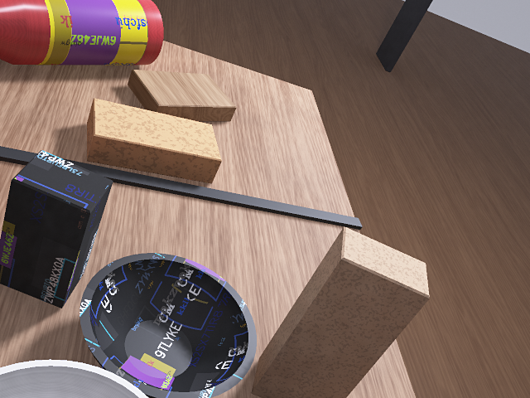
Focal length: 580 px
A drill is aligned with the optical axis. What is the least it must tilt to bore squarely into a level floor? 57 degrees
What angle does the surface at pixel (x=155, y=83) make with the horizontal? 0 degrees
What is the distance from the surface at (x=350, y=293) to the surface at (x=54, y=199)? 5.1 inches
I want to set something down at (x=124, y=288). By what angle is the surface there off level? 47 degrees
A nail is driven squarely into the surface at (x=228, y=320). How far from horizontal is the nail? 40 degrees
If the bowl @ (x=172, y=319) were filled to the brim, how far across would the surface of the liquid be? 3.0 inches
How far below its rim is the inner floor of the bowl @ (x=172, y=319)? 0.9 inches
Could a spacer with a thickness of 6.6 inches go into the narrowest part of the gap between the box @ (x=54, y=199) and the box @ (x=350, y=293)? no
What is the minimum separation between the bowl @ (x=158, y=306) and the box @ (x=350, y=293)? 0.3 inches
